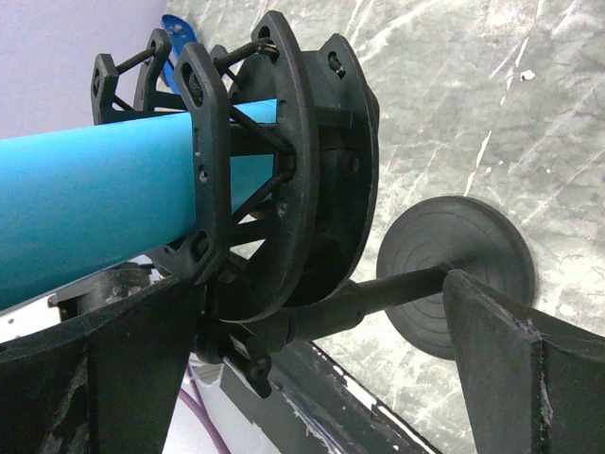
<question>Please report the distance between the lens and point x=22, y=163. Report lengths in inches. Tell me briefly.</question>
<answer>3.5 inches or so.</answer>
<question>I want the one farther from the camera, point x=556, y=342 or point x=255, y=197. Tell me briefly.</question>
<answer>Looks like point x=255, y=197.</answer>
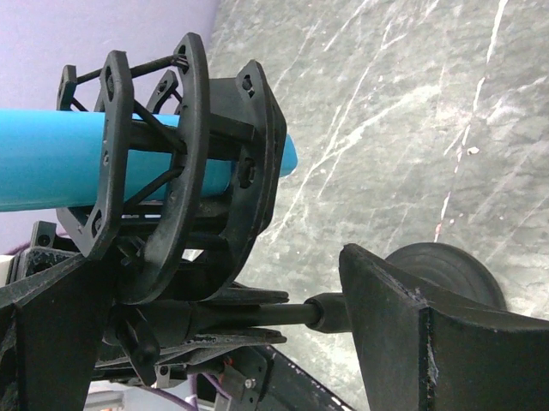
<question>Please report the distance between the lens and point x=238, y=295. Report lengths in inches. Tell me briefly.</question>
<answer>6.8 inches or so.</answer>
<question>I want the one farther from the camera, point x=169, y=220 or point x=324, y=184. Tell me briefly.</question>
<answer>Looks like point x=324, y=184.</answer>
